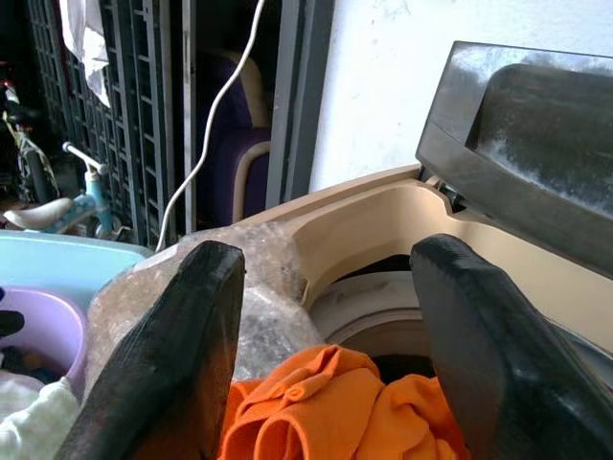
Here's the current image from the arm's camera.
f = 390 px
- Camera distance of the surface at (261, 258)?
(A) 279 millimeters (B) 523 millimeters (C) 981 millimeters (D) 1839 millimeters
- (A) 279 millimeters
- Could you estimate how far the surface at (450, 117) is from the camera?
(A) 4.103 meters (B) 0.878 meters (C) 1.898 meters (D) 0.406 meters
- (D) 0.406 meters
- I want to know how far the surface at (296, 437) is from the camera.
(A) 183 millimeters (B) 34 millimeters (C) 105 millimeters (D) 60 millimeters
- (C) 105 millimeters
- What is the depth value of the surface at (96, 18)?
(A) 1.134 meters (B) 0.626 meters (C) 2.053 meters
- (A) 1.134 meters
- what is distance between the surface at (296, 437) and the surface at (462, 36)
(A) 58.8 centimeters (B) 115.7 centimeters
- (A) 58.8 centimeters
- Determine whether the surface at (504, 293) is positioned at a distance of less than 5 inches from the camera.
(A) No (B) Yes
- (B) Yes
